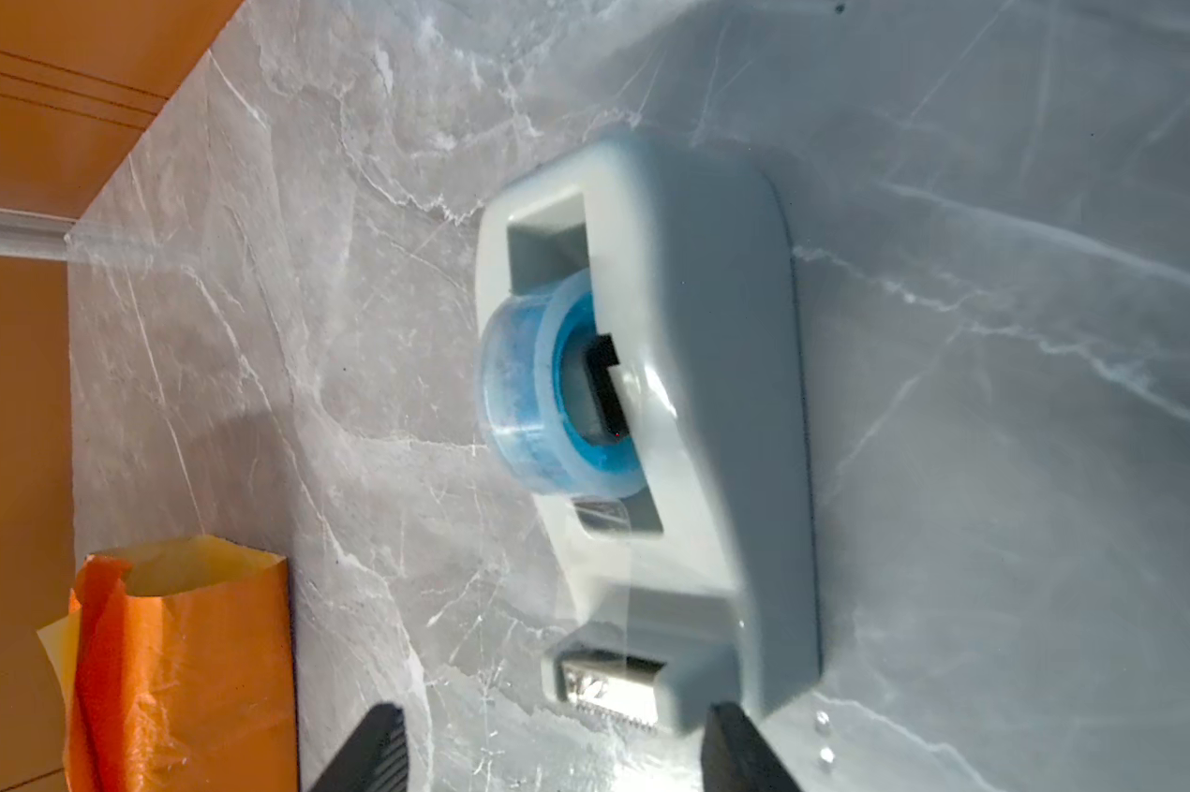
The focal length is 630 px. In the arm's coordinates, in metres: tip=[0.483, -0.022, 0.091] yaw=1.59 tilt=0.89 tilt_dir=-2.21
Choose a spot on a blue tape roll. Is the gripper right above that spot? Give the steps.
Blue tape roll: at (542, 325)
Spot straight below the gripper: (678, 659)
Offset right in the picture ≈ -0.015 m
Offset up in the picture ≈ 0.059 m
Picture right, in the arm's axes = (cos(yaw), sin(yaw)) = (cos(1.59), sin(1.59)) = (-0.019, 1.000)
Picture up, in the arm's axes = (-sin(yaw), cos(yaw)) = (-1.000, -0.019)
Move = offset right * picture right + offset up * picture up = -0.015 * (-0.019, 1.000) + 0.059 * (-1.000, -0.019) = (-0.059, -0.016) m
Target = tip + move = (0.483, -0.022) + (-0.059, -0.016) = (0.424, -0.038) m
Length of the move = sqrt((-0.059)^2 + (-0.016)^2) = 0.061 m
Lined up (within 0.02 m)? 0.061 >= 0.02, so no
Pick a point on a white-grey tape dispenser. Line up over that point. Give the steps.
White-grey tape dispenser: at (636, 282)
Spot straight below the gripper: (678, 659)
Offset right in the picture ≈ -0.002 m
Offset up in the picture ≈ 0.066 m
Picture right, in the arm's axes = (cos(yaw), sin(yaw)) = (cos(1.59), sin(1.59)) = (-0.019, 1.000)
Picture up, in the arm's axes = (-sin(yaw), cos(yaw)) = (-1.000, -0.019)
Move = offset right * picture right + offset up * picture up = -0.002 * (-0.019, 1.000) + 0.066 * (-1.000, -0.019) = (-0.066, -0.003) m
Target = tip + move = (0.483, -0.022) + (-0.066, -0.003) = (0.417, -0.025) m
Length of the move = sqrt((-0.066)^2 + (-0.003)^2) = 0.066 m
Already lined up (within 0.02 m)? 0.066 >= 0.02, so no
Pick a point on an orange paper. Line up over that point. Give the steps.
Orange paper: at (180, 714)
Spot straight below the gripper: (678, 659)
Offset right in the picture ≈ -0.250 m
Offset up in the picture ≈ -0.086 m
Picture right, in the arm's axes = (cos(yaw), sin(yaw)) = (cos(1.59), sin(1.59)) = (-0.019, 1.000)
Picture up, in the arm's axes = (-sin(yaw), cos(yaw)) = (-1.000, -0.019)
Move = offset right * picture right + offset up * picture up = -0.250 * (-0.019, 1.000) + (-0.086) * (-1.000, -0.019) = (0.091, -0.248) m
Target = tip + move = (0.483, -0.022) + (0.091, -0.248) = (0.574, -0.270) m
Length of the move = sqrt(0.091^2 + (-0.248)^2) = 0.264 m
Already lined up (within 0.02 m)? 0.264 >= 0.02, so no
